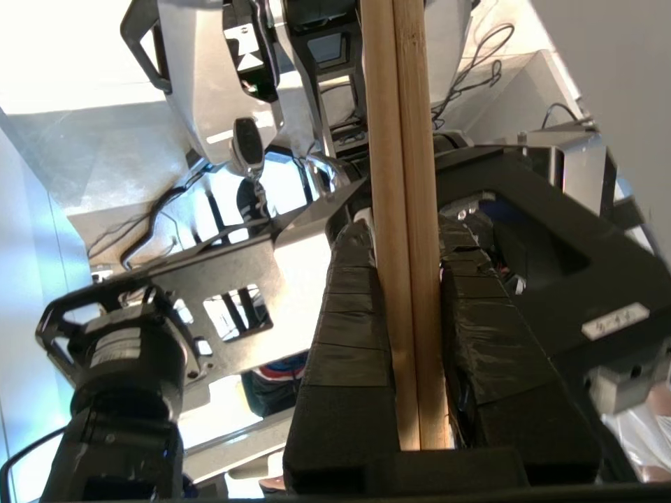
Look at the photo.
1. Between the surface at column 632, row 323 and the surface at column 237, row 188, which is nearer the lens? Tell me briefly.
The surface at column 632, row 323 is in front.
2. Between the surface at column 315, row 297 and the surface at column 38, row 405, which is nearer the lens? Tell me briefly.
The surface at column 315, row 297 is in front.
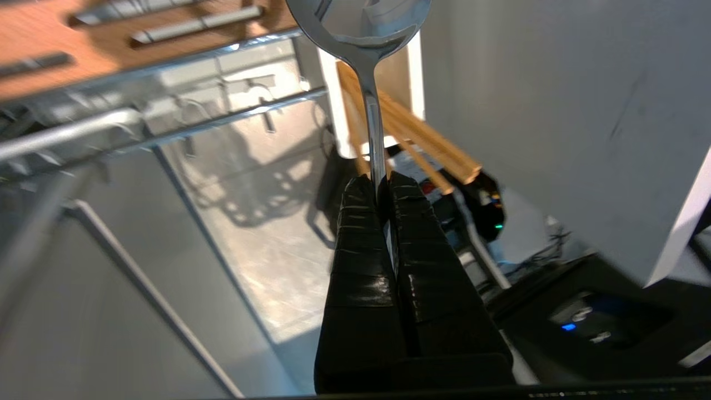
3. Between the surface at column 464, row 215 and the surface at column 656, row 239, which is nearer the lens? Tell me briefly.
The surface at column 656, row 239 is in front.
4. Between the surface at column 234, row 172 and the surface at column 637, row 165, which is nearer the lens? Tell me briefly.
The surface at column 637, row 165 is in front.
